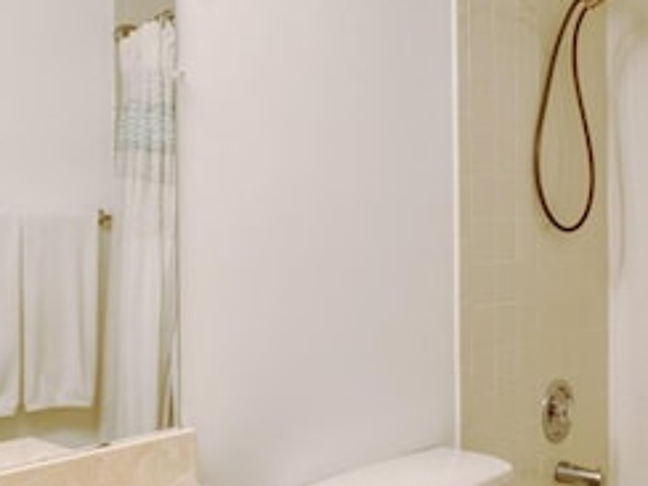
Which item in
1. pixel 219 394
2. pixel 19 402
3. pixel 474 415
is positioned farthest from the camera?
pixel 474 415

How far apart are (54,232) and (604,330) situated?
1.80 metres

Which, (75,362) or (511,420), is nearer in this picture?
(75,362)

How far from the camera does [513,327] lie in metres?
2.02

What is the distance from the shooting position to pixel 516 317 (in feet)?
6.67

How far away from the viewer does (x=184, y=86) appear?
134 centimetres

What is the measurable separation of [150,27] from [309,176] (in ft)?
1.32

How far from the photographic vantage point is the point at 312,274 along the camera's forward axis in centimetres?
154

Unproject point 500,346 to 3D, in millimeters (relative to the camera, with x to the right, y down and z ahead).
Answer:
(463, 270, 1972)

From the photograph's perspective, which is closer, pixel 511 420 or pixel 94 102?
pixel 94 102

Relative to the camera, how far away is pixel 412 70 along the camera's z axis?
176cm

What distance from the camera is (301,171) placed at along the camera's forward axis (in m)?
1.52

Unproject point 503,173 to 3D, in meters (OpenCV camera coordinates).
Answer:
(0.47, -0.18, 2.00)

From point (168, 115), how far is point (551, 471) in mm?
1475

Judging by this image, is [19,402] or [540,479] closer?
[19,402]

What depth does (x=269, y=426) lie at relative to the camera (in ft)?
4.77

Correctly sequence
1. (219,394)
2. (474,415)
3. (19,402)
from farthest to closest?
(474,415) → (219,394) → (19,402)

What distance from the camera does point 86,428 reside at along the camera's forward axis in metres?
1.23

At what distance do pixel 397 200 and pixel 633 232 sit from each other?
3.56ft

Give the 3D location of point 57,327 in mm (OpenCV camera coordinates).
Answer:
(-398, 130, 1230)

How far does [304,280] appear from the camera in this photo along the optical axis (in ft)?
4.99

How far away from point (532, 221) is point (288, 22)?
949 mm

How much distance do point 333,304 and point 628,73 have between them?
4.76 ft
